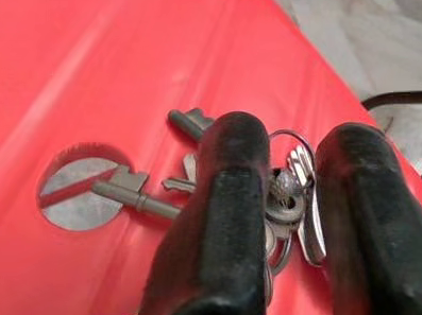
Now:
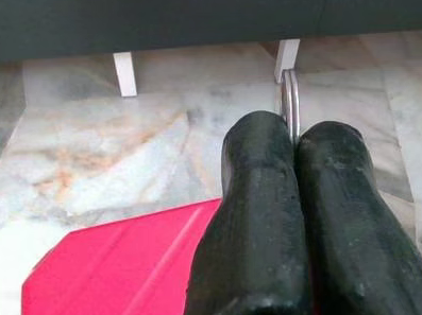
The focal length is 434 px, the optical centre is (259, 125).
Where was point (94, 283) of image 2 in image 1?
out of view
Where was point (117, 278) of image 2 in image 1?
out of view
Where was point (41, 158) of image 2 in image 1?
out of view
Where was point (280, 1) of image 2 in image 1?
out of view
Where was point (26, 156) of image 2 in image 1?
out of view
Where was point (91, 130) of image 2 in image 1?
out of view
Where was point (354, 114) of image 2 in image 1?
out of view
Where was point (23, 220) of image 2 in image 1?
out of view
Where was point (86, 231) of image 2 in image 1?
out of view
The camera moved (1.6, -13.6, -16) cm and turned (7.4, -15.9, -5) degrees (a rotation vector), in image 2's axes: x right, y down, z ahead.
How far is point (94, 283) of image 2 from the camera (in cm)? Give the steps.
Same point in image 1: out of view, so can't triangulate
Depth ~ 34.7 cm
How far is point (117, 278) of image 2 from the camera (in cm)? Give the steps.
Same point in image 1: out of view, so can't triangulate
Depth ~ 35.1 cm
